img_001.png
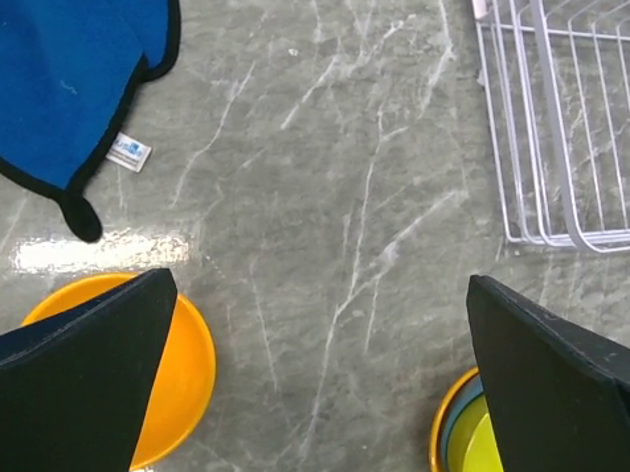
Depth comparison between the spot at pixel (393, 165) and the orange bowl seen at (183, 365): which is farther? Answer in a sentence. That would be the spot at pixel (393, 165).
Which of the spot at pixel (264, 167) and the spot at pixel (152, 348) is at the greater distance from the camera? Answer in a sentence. The spot at pixel (264, 167) lies farther out.
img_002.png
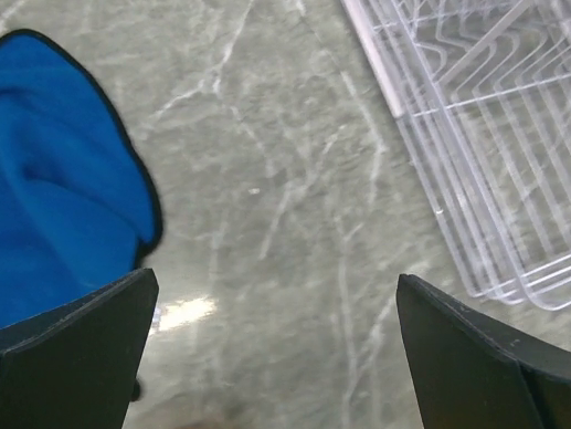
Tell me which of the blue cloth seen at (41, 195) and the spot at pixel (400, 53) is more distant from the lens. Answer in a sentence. I'd go with the spot at pixel (400, 53).
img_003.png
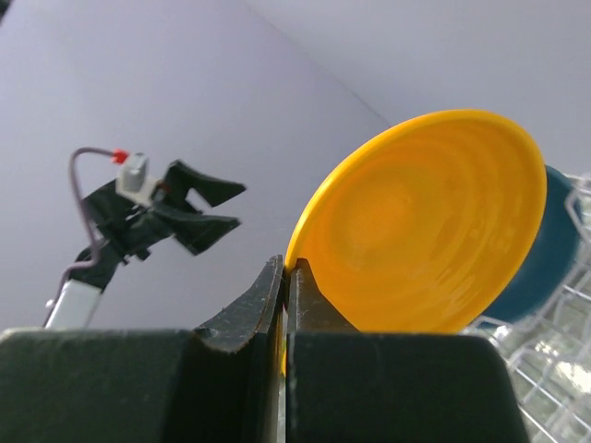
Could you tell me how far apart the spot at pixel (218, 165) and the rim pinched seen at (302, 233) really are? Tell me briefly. Approximately 75.3 centimeters.
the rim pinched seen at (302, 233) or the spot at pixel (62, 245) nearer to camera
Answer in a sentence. The rim pinched seen at (302, 233) is the nearer one.
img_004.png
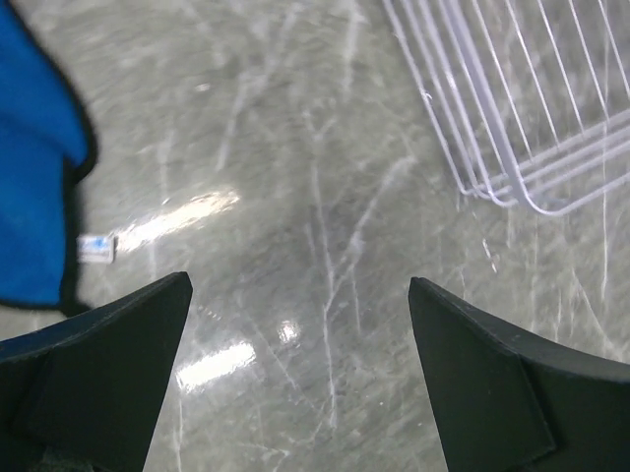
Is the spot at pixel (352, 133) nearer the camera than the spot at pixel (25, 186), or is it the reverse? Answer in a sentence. It looks like the spot at pixel (25, 186) is nearer.
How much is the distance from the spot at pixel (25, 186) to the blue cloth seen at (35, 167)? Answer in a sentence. The distance is about 1.5 centimeters.
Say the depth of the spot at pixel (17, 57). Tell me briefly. Around 27.7 centimeters.
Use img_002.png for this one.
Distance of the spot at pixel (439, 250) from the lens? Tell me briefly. 44.0 centimeters.
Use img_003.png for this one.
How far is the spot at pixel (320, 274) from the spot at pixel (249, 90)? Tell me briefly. Somewhere around 73.2 centimeters.
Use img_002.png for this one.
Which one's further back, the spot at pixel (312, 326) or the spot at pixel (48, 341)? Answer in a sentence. The spot at pixel (312, 326) is the farther one.
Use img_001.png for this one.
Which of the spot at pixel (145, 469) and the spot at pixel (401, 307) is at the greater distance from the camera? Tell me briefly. Farther: the spot at pixel (401, 307)
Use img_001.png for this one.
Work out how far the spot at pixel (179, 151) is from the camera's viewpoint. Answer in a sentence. The camera is 38.2 centimeters from the spot at pixel (179, 151).
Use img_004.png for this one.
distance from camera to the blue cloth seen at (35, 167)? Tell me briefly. 27.1 centimeters, roughly.
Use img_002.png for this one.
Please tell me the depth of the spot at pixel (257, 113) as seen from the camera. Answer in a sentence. The depth is 45.0 centimeters.
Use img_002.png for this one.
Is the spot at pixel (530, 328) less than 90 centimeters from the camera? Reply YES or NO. YES
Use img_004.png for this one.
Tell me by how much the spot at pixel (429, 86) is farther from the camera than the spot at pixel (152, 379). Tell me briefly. Around 22.4 centimeters deeper.
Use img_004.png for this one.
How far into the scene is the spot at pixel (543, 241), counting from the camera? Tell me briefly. Approximately 36.7 centimeters.
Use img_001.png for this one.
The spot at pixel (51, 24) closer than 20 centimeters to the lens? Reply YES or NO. NO
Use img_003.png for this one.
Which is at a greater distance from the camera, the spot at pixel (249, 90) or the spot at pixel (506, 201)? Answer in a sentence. The spot at pixel (249, 90) is the farther one.
